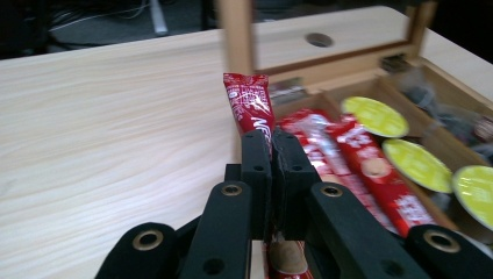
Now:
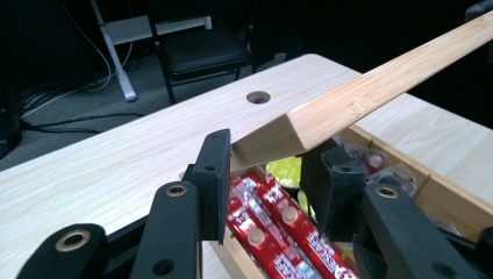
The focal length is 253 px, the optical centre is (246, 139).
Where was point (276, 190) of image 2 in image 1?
[356, 134]
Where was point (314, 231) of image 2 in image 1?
[409, 195]
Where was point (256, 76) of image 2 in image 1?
[316, 18]
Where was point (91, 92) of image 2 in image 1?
[121, 19]
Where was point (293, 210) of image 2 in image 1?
[380, 163]
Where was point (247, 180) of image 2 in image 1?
[316, 116]
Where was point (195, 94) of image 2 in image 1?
hidden
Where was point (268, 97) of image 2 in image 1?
[330, 42]
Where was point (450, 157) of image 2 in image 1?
out of view
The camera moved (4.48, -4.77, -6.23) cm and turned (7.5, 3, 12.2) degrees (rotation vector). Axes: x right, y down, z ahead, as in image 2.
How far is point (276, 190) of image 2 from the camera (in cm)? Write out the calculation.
In image 1: (356, 134)
Lens distortion: small
Corrected for the turn = (356, 134) rotated by (-7.5, -3, -12.2) degrees = (341, 145)
Disparity in x = 341 − 276 = 65 px
Pixels from centre = 341 − 246 = 95 px
Depth = (focal length × move right − pixels from centre × move ahead) / disparity = (253 × 4.48 − 95 × (-6.23)) / 65 = (1133.44 − (-591.85)) / 65 = 1725.29 / 65 = 26.5 cm
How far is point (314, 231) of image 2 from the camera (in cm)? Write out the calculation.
In image 1: (409, 195)
Lens distortion: small
Corrected for the turn = (409, 195) rotated by (-7.5, -3, -12.2) degrees = (407, 193)
Disparity in x = 407 − 314 = 93 px
Pixels from centre = 407 − 246 = 161 px
Depth = (focal length × move right − pixels from centre × move ahead) / disparity = (253 × 4.48 − 161 × (-6.23)) / 93 = (1133.44 − (-1003.03)) / 93 = 2136.47 / 93 = 23.0 cm
